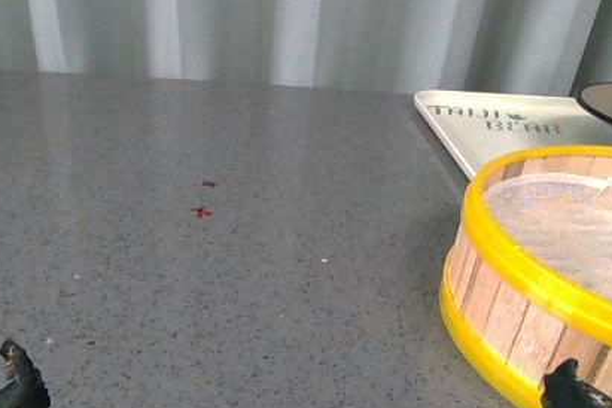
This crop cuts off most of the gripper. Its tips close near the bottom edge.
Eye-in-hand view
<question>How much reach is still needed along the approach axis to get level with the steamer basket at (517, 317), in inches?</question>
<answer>Approx. 5.3 inches</answer>
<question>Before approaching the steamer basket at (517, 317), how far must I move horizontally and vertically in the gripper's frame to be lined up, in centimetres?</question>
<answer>11.4 centimetres right / 8.0 centimetres down</answer>
